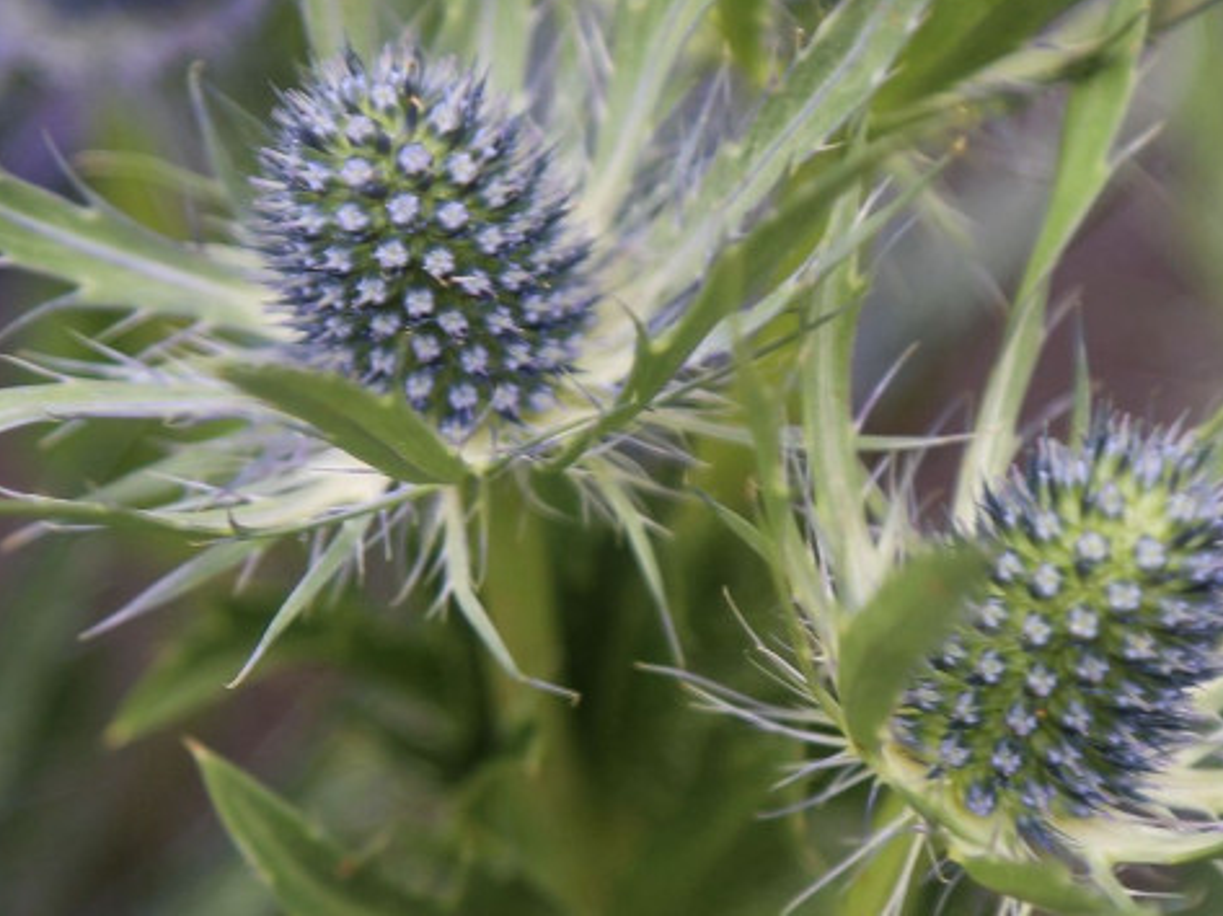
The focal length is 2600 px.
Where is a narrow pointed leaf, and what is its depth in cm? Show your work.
Position in the image: (352, 420)
Endpoints: (223, 366), (464, 472)
Span in pixels = sqrt((464 - 223)**2 + (472 - 366)**2) = 263 px
Physical span ~ 1.5 cm
Depth = focal length * physical span / span in pixels = 2600 * 1.5 / 263 = 14.8 cm
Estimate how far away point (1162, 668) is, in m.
0.170
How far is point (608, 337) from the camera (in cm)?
19.3
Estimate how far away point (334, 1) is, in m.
0.187
